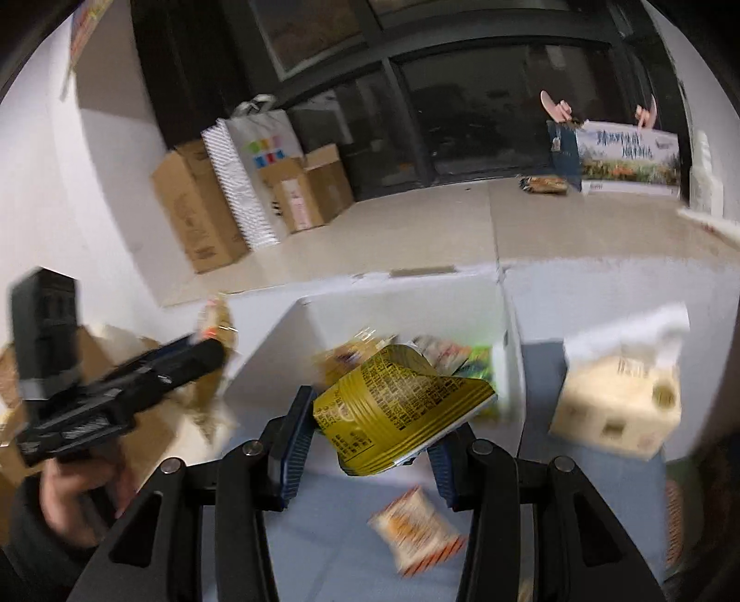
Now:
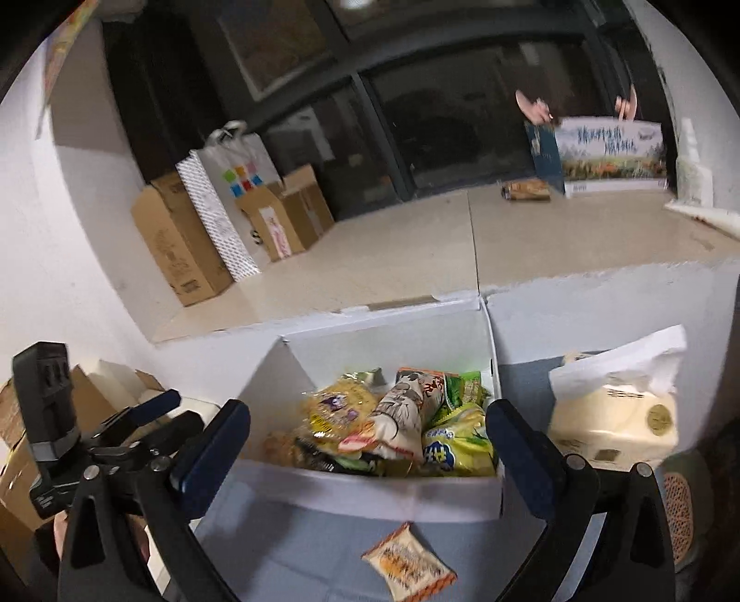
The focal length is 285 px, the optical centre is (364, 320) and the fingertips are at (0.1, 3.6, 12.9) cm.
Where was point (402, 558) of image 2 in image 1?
[412, 519]
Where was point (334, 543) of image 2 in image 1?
[343, 503]
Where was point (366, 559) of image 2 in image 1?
[376, 519]
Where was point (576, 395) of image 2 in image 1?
[589, 362]
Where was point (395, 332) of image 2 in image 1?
[415, 298]
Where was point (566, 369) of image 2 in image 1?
[580, 336]
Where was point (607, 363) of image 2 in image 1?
[619, 328]
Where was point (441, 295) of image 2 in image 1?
[462, 266]
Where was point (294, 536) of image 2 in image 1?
[304, 495]
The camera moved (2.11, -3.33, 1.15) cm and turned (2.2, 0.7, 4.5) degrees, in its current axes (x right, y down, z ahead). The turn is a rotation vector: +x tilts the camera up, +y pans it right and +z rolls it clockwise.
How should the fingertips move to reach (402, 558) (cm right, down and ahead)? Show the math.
Match in image 1: (412, 519)
Lens distortion: too large to triangulate
Depth by eye: about 19.0 cm
Right of the camera: about 3.5 cm
Down from the camera: about 21.6 cm
Offset = (right, down, depth) - fingertips = (3.5, 21.6, 19.0) - (0.1, 3.6, 12.9) = (3.4, 18.0, 6.1) cm
Between the fingers? no
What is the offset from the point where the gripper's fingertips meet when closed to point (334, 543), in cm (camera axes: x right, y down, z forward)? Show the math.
Match in image 1: (343, 503)
Lens distortion: too large to triangulate
Depth by eye: about 23.6 cm
Right of the camera: about -3.2 cm
Down from the camera: about 24.0 cm
Offset = (right, down, depth) - fingertips = (-3.2, 24.0, 23.6) - (0.1, 3.6, 12.9) = (-3.3, 20.4, 10.7) cm
Between the fingers? no
